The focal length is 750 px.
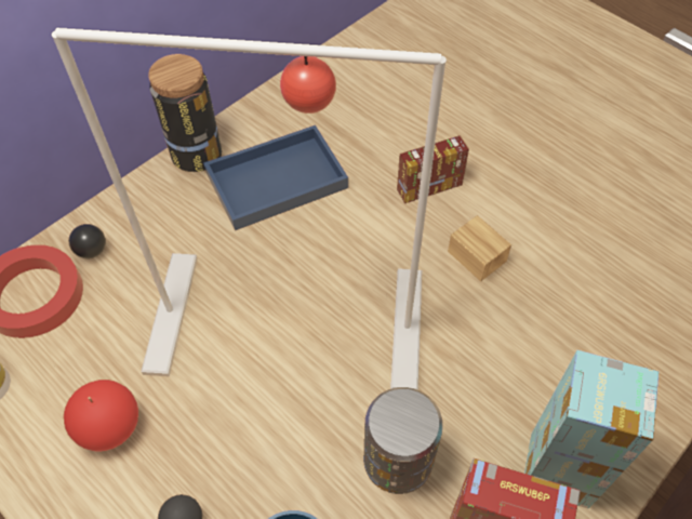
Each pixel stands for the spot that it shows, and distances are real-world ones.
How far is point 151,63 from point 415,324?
638mm

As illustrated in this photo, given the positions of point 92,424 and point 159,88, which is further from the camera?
point 159,88

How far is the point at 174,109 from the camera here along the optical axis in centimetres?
91.2

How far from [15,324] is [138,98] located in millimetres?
492

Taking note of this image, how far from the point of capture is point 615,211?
97.4 cm

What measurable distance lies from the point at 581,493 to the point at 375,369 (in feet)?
0.841

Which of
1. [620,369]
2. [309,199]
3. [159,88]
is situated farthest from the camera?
[309,199]

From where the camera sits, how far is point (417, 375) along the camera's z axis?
834 millimetres

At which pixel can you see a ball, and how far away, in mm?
(308,84), 551 mm

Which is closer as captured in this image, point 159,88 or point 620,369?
point 620,369

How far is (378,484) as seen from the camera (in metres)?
0.762

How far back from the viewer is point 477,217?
0.922m

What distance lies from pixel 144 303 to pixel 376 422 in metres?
0.351

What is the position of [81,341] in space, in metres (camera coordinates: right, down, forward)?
(-0.303, 0.094, 0.875)

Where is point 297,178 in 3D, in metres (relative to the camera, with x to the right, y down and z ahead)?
(-0.064, -0.108, 1.004)

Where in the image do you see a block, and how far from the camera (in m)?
(479, 248), 0.896 m

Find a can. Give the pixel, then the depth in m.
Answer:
[401, 439], 0.690 m

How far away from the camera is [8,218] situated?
117.3 cm

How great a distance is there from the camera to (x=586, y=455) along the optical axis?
0.655 metres

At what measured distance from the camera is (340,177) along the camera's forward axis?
97.9 cm

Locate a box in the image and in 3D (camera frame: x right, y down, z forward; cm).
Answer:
(442, 169), at (12.4, -11.6, 95.2)
